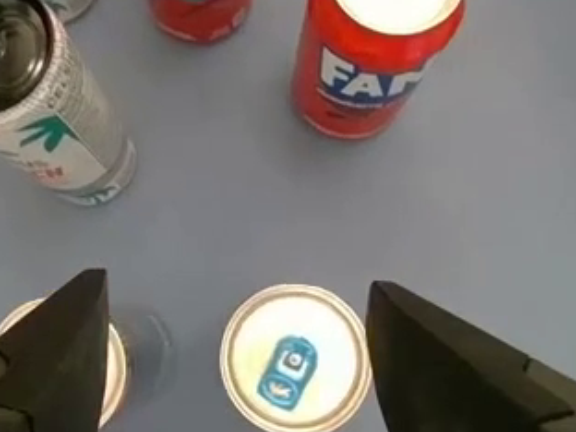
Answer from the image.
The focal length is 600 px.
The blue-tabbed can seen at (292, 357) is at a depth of 20.9 cm.
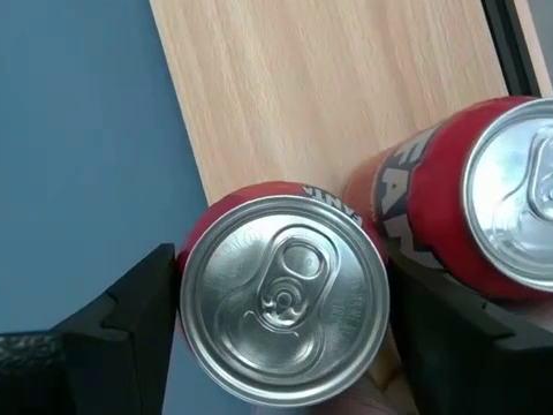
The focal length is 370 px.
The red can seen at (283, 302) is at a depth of 9.2 cm.
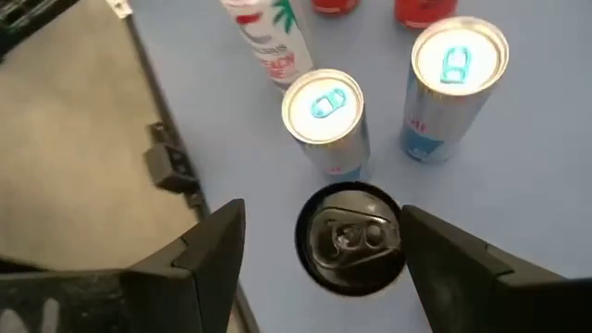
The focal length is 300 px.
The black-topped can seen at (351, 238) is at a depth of 13.9 cm.
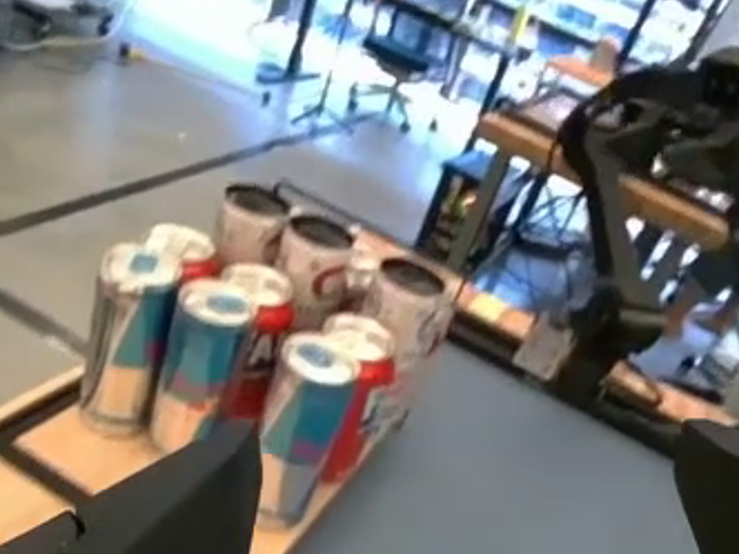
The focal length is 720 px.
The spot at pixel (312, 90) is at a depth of 500.6 cm.
